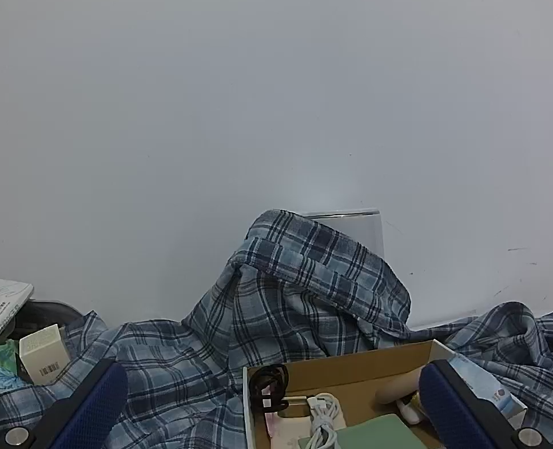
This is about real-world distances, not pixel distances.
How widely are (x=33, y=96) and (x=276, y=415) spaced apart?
615mm

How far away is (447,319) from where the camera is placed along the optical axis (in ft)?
1.943

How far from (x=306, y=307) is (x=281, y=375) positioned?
0.273ft

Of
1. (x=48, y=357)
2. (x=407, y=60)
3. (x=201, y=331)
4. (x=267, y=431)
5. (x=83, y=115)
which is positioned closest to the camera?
(x=267, y=431)

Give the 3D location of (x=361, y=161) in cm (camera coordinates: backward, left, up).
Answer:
(-55.1, -13.6, 10.3)

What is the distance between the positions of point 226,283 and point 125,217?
9.25 inches

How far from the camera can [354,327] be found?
1.326 feet

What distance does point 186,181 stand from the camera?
1.708 ft

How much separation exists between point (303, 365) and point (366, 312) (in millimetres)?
97

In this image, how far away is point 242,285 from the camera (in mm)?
372

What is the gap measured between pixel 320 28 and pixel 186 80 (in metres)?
0.237

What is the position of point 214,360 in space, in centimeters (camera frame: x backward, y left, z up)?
(-41.2, 7.8, -16.9)

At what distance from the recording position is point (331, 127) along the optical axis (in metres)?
0.541

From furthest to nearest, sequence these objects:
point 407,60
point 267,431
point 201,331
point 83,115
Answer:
point 407,60
point 83,115
point 201,331
point 267,431

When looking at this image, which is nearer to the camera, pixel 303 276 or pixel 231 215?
pixel 303 276

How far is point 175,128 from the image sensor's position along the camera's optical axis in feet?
1.679

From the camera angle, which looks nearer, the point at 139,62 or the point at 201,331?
the point at 201,331

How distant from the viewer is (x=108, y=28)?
19.00 inches

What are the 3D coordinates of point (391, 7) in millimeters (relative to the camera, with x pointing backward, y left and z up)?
(-536, -209, 407)

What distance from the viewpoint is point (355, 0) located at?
1.732ft

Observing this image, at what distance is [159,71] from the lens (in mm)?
501

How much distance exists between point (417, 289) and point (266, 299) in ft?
1.079

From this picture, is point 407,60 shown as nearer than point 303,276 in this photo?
No
